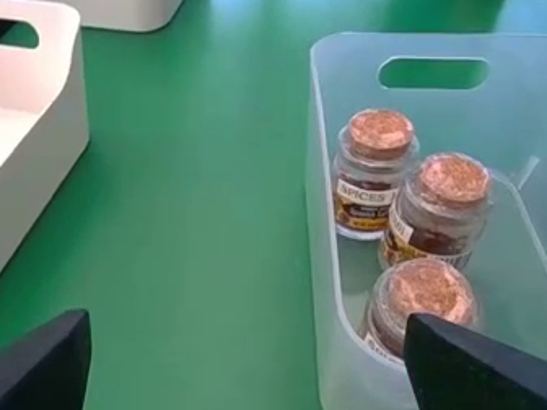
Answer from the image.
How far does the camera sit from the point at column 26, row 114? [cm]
About 35.0 cm
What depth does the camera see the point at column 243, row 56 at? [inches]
About 17.1 in
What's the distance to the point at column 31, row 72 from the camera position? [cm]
About 32.6 cm
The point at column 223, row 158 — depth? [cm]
About 34.4 cm
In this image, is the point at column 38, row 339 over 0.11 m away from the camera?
No
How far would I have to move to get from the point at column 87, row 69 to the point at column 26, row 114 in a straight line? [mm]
About 75 mm
